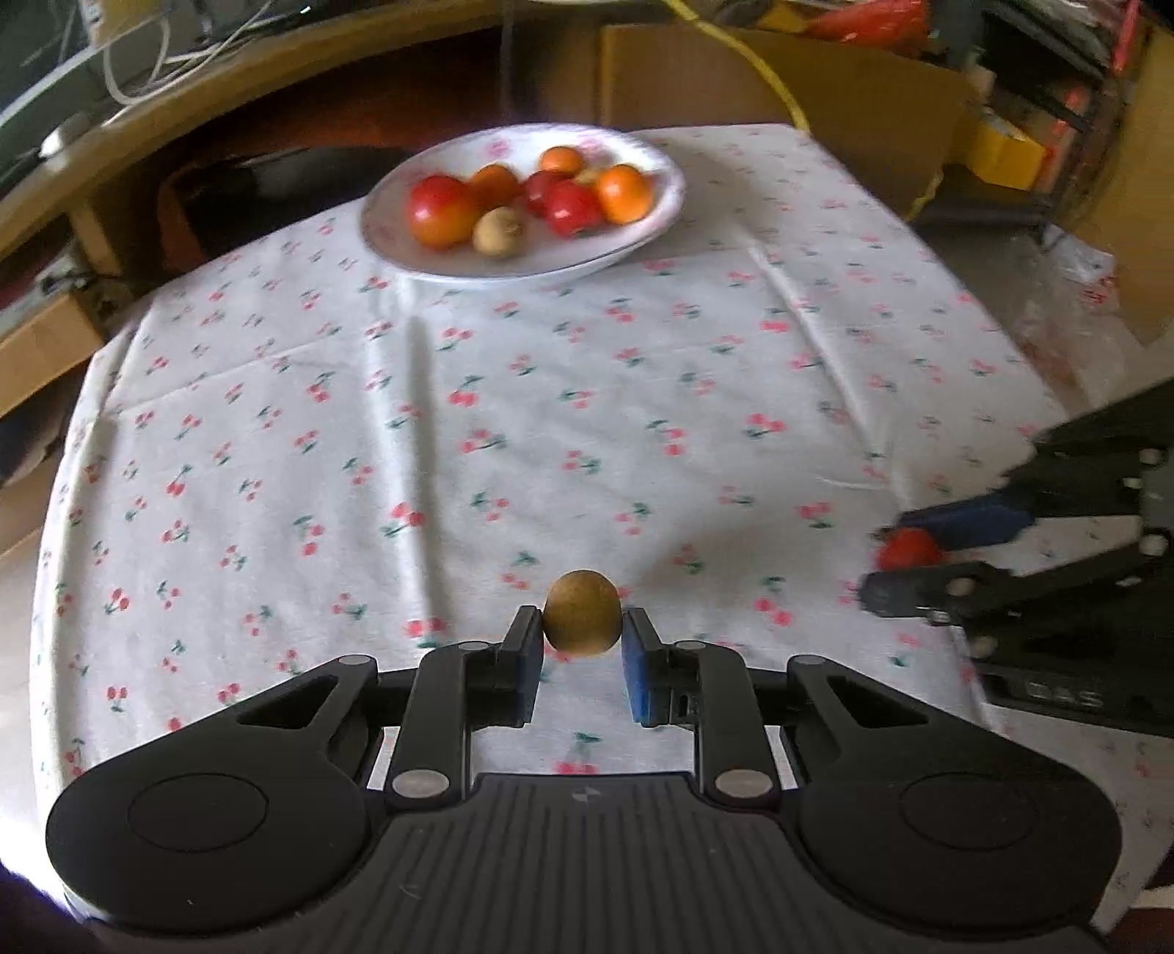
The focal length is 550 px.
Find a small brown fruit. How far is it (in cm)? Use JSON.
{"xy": [582, 610], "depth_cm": 14.1}
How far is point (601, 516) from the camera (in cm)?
20.1
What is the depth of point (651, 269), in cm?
27.2
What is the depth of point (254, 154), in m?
0.30
